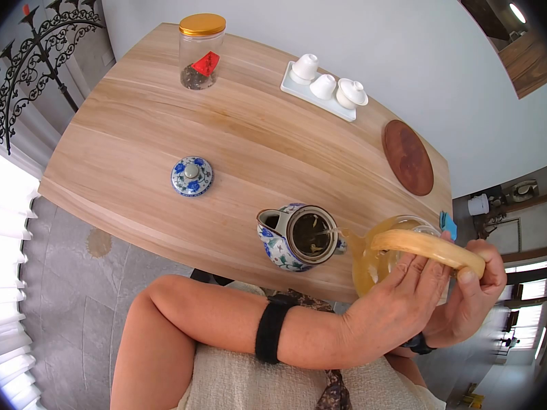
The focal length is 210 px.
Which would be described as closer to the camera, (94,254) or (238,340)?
(238,340)

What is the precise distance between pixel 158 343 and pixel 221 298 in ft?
0.270

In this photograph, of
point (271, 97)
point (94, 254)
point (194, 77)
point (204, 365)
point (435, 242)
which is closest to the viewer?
point (435, 242)

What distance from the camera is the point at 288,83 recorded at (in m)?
0.446

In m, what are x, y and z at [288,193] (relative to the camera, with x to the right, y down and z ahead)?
(0.028, -0.022, 0.390)

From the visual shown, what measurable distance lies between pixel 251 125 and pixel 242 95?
3.21 inches

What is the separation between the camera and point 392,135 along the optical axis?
0.512m

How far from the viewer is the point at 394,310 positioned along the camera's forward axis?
0.140 metres

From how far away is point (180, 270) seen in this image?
913mm

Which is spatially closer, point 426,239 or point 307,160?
point 426,239

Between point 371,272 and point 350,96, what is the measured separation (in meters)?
0.411

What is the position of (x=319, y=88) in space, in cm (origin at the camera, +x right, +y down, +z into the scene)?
(11.5, -28.6, 44.9)

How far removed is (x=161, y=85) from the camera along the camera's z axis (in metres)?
0.353

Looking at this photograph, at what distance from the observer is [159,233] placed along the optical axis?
30.5 centimetres

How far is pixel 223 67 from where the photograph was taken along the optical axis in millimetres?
407

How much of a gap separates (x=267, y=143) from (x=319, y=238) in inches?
8.22

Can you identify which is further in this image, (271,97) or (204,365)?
(271,97)

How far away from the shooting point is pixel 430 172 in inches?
21.68

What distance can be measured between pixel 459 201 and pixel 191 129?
110.11 inches

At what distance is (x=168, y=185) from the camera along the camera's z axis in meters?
0.325

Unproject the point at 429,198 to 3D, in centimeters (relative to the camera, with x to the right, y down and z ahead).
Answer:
(49.4, -2.3, 52.9)

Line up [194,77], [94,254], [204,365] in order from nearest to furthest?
[204,365]
[194,77]
[94,254]

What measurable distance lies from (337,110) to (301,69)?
0.137 m
